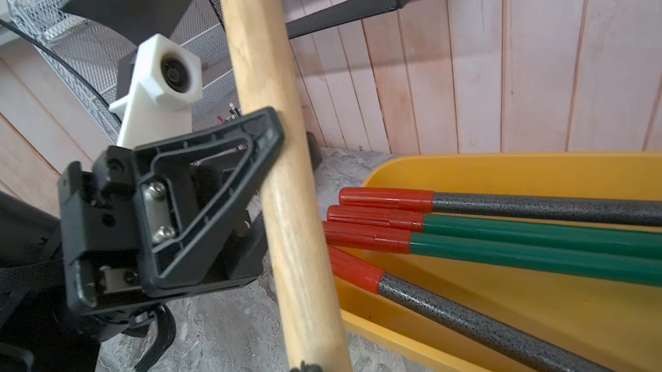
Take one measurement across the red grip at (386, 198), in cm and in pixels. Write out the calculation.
Actual size ≈ 11.1 cm
Endpoints: (339, 195), (432, 202)
Size in pixels = √((432 - 339)² + (202 - 195)²) = 93 px
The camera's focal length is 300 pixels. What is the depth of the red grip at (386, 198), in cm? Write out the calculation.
Depth = focal length × actual size / size in pixels = 300 × 11.1 / 93 = 35.8 cm
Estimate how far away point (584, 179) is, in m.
0.32
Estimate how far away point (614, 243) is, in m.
0.27
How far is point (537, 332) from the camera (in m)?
0.28
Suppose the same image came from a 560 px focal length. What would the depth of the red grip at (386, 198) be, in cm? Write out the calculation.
Depth = focal length × actual size / size in pixels = 560 × 11.1 / 93 = 66.8 cm
